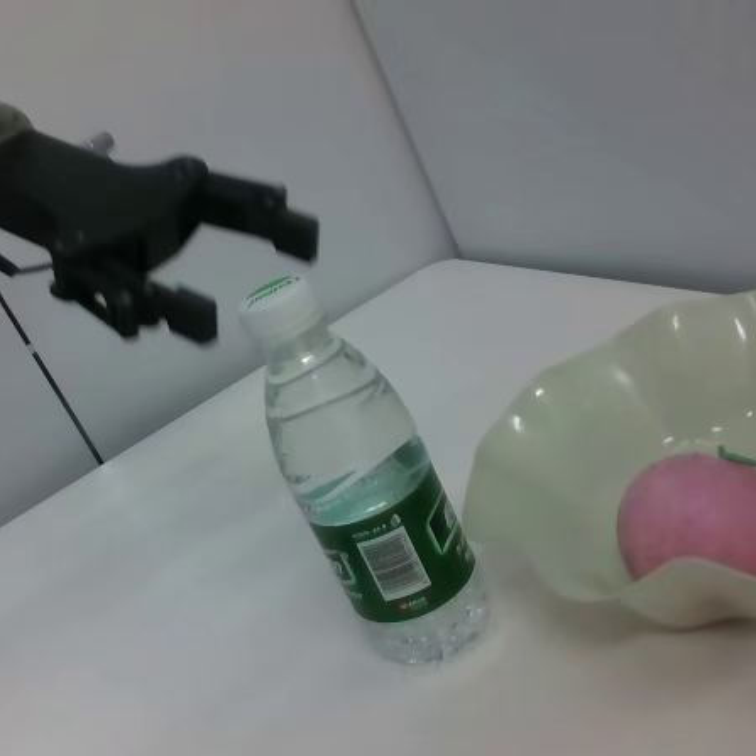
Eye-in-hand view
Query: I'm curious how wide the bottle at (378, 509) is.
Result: 58 millimetres
